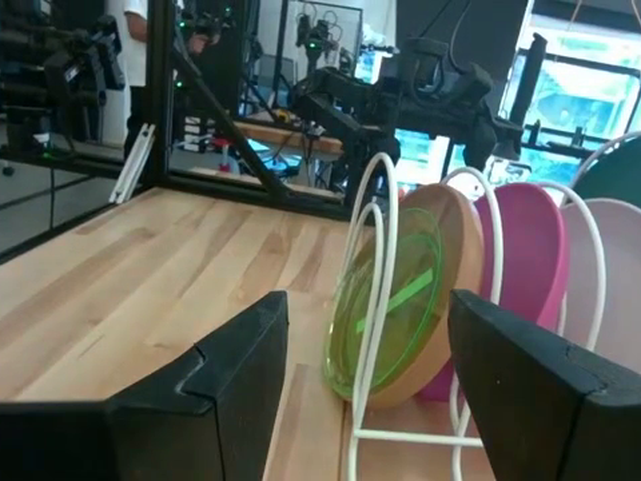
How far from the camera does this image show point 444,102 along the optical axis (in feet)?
2.076

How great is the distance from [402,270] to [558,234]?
11.4cm

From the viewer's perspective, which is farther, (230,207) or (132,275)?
(230,207)

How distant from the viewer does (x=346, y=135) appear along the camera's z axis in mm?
735

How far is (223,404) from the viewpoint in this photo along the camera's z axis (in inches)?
2.47

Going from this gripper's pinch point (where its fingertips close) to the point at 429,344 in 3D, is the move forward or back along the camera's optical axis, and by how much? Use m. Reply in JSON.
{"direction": "forward", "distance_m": 0.164}

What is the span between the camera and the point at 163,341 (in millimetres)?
376

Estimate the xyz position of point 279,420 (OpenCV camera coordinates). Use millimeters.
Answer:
(-29, 129, 315)

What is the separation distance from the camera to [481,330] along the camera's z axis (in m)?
0.086

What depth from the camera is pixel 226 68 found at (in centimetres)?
299.0

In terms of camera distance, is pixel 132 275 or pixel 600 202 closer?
pixel 600 202

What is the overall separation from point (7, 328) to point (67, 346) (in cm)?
5.5

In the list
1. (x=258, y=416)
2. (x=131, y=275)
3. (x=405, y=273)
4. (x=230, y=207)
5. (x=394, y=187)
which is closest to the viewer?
(x=258, y=416)

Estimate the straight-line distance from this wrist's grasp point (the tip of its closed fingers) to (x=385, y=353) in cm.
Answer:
20.8

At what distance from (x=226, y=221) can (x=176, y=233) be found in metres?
0.093

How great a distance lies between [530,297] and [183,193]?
2.072 feet

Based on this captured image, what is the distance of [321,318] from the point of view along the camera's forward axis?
1.478 ft

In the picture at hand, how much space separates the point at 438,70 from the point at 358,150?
174mm

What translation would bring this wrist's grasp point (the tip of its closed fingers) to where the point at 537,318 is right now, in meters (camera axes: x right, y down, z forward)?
(0.127, 0.034, 0.170)

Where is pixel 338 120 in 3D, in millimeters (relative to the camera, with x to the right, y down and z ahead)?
(32, -206, 749)

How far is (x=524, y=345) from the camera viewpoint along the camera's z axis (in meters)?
0.074

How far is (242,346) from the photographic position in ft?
0.248

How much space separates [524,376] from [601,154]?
1.296ft

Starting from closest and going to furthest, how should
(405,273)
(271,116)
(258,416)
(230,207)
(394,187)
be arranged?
(258,416) < (394,187) < (405,273) < (230,207) < (271,116)

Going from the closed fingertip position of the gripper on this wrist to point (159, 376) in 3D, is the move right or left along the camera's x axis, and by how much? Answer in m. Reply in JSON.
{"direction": "left", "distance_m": 0.040}

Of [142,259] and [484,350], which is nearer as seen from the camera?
[484,350]

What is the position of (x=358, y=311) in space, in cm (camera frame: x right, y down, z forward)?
(3.2, 5.8, 35.6)
